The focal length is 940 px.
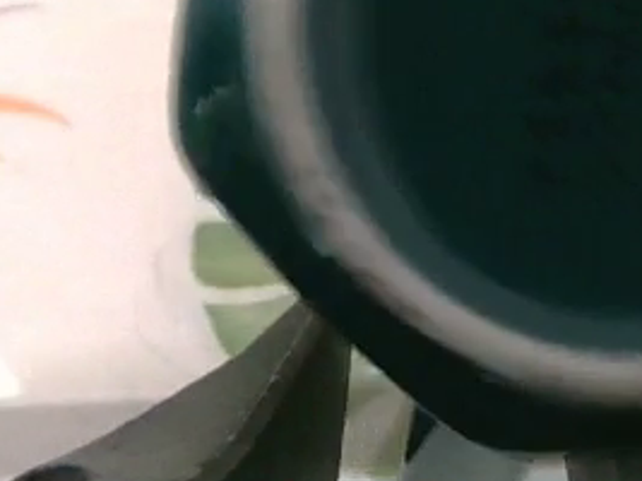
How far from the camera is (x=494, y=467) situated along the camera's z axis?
0.614 ft

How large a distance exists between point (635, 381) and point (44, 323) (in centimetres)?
14.4

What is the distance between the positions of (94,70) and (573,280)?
11.9cm

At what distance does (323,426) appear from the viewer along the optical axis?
0.117 meters

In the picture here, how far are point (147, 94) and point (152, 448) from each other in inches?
4.32

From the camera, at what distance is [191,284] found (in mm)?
192

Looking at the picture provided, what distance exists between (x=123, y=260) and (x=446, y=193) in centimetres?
11.0

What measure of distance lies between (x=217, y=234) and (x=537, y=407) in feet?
0.337

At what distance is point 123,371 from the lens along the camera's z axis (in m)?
0.202

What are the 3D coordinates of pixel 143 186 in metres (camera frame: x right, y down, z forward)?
(-0.034, -0.011, 0.189)

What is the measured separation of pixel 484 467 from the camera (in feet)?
0.616

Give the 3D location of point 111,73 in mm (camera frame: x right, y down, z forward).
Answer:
(-39, -32, 185)

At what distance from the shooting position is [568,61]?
0.094m

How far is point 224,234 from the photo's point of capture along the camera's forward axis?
187mm

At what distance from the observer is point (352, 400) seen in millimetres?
186

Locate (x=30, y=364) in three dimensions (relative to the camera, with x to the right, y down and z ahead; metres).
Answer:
(-0.060, 0.026, 0.208)

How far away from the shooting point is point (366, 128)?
0.097 meters

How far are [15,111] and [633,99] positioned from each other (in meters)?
0.135
